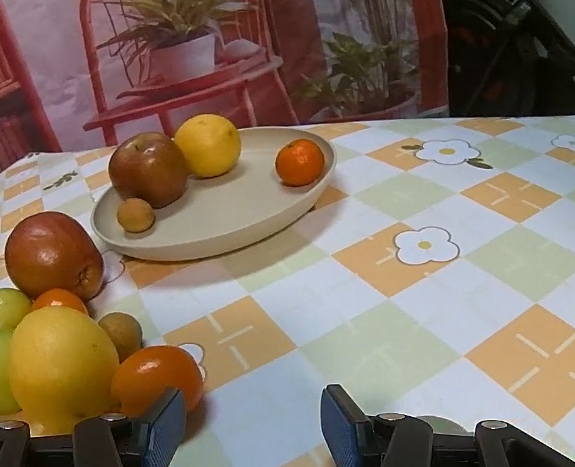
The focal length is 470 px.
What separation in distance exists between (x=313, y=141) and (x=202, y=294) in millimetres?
175

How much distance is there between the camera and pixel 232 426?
191 millimetres

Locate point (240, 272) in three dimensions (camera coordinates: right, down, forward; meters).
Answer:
(-0.029, 0.024, 0.289)

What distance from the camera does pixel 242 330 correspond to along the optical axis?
24.4 cm

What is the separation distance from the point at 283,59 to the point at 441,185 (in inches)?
31.64

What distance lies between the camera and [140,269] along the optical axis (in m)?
0.314

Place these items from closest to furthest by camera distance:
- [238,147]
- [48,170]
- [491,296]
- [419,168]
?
[491,296], [419,168], [238,147], [48,170]

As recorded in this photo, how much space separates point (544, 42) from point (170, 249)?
114.1 centimetres

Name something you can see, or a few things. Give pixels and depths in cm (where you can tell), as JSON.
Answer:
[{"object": "orange", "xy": [158, 378]}, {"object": "beige plate", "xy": [224, 218]}, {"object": "printed backdrop", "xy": [180, 5], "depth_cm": 88.3}, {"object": "small brown fruit", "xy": [134, 215], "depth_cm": 34.1}]

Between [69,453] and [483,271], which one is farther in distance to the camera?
[483,271]

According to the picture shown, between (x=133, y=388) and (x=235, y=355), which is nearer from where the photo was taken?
(x=133, y=388)

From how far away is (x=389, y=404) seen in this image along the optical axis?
0.186 meters

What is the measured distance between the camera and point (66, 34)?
800mm

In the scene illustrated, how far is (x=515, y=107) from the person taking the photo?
1170 millimetres

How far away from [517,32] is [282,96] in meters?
0.652

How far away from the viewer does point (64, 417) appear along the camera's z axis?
0.176 meters

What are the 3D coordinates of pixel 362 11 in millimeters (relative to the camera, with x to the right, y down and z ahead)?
(193, -555, 1064)

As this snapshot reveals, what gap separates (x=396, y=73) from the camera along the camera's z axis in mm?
1178
